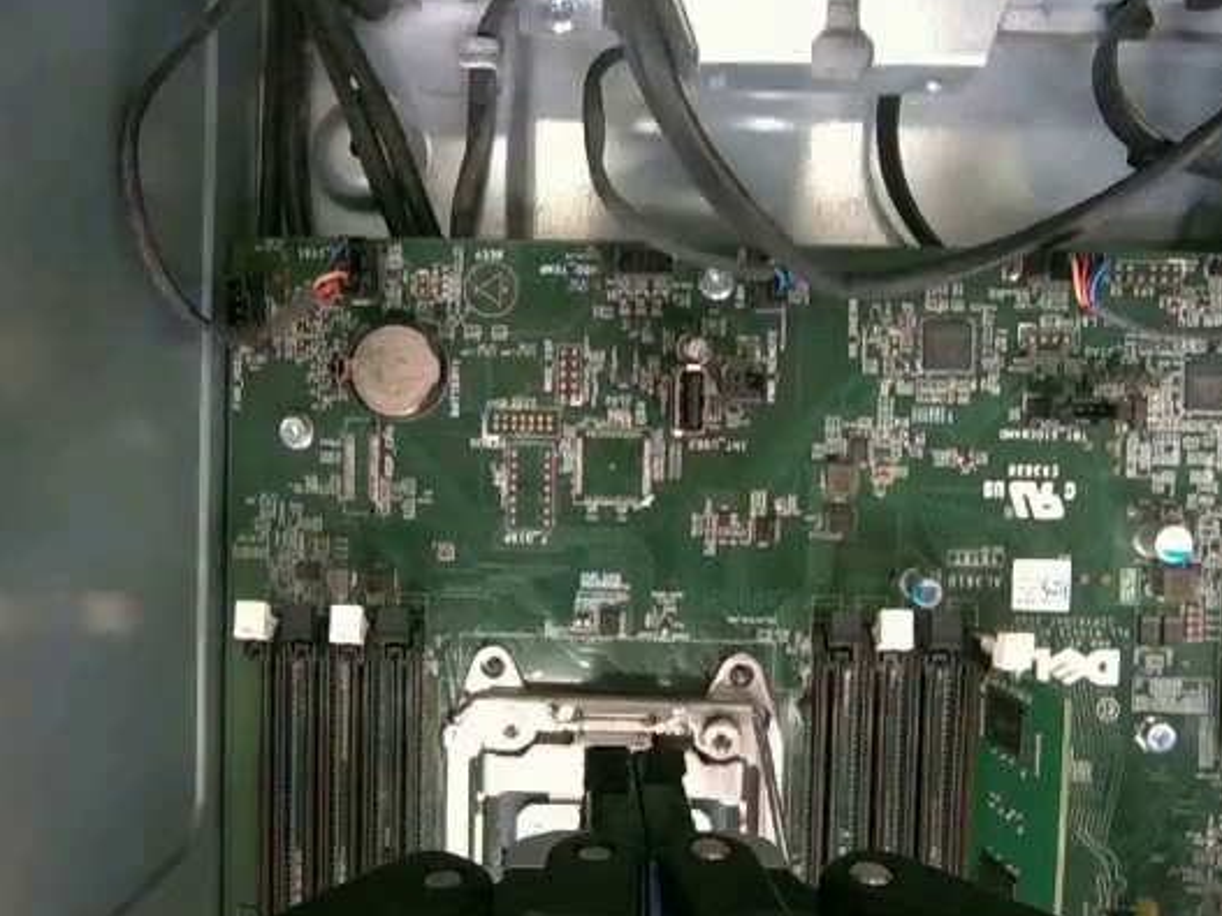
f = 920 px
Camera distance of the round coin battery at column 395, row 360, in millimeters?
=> 203 millimeters
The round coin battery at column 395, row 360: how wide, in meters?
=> 0.021 meters
